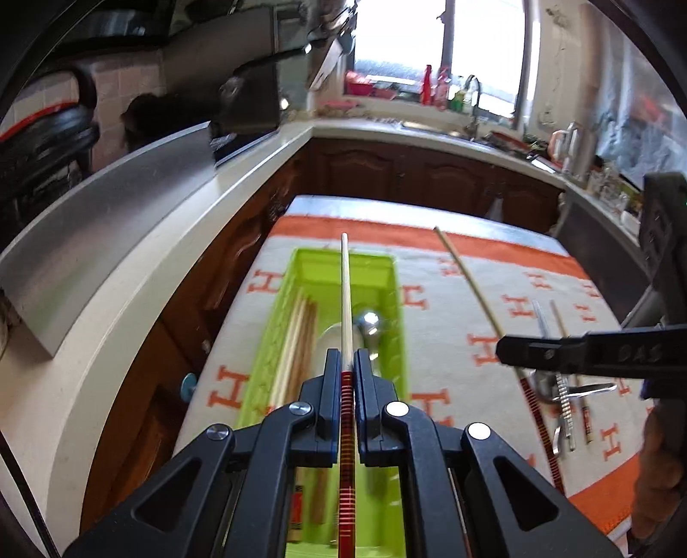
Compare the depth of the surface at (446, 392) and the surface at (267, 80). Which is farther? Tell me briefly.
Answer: The surface at (267, 80) sits farther back.
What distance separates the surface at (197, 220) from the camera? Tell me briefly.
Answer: Around 24.7 centimetres.
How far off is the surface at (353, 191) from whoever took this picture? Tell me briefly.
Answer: Maybe 93.2 centimetres.
